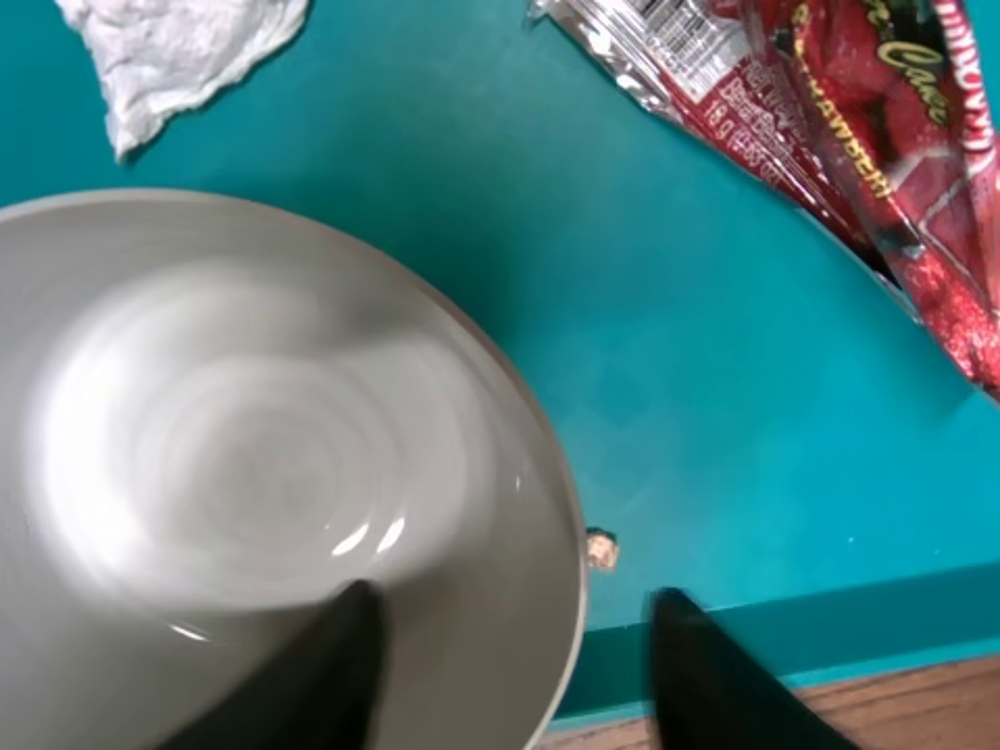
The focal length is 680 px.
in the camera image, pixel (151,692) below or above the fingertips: below
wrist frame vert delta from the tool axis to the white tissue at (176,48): 2.8 in up
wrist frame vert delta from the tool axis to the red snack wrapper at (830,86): 2.6 in up
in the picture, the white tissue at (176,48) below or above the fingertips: above
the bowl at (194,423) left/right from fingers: 2.5 in to the left
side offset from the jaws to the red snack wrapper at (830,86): 1.9 in to the right
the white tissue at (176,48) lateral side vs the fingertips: left
